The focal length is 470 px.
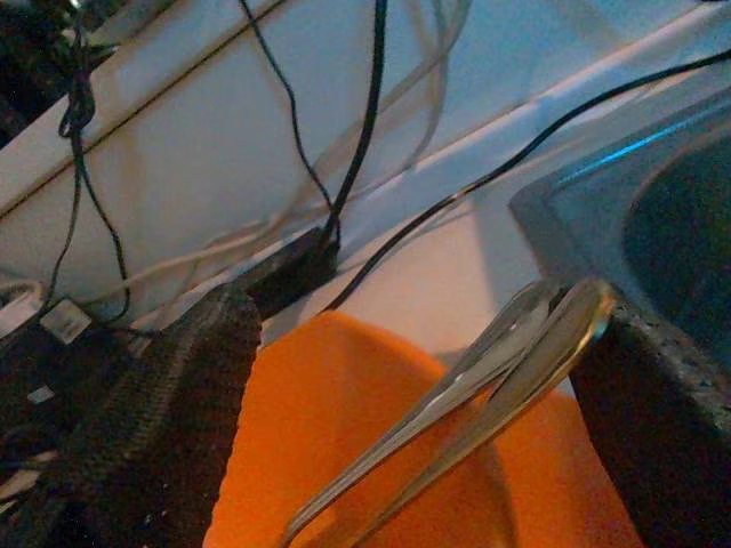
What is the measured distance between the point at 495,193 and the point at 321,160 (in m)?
0.141

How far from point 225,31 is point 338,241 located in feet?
0.597

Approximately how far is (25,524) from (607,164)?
0.331 metres

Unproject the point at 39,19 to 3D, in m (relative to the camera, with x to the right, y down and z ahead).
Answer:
(-0.286, -0.222, 0.397)

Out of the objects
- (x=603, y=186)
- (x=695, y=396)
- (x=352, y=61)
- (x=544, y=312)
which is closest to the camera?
(x=695, y=396)

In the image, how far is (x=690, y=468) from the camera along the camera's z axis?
6.2 centimetres

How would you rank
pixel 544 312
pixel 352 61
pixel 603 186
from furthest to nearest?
pixel 352 61 > pixel 603 186 > pixel 544 312

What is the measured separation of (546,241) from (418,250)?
10.2 centimetres

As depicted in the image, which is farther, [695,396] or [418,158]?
[418,158]

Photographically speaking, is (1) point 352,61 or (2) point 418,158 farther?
(2) point 418,158

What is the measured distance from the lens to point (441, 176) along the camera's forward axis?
0.383 m

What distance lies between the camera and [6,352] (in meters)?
0.400

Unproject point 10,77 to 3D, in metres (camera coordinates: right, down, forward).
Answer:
(-0.331, -0.184, 0.423)

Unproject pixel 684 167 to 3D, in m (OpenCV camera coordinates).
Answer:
(0.189, -0.065, 0.272)

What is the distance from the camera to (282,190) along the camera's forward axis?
0.399 metres

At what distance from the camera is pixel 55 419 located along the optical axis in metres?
0.408

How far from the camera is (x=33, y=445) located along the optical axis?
392 millimetres

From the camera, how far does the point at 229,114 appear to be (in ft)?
1.183

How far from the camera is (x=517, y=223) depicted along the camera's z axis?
0.303 meters

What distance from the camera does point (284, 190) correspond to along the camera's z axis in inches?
15.70

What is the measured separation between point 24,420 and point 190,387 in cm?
45.3

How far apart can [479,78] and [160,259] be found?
0.334m

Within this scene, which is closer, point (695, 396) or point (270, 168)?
point (695, 396)
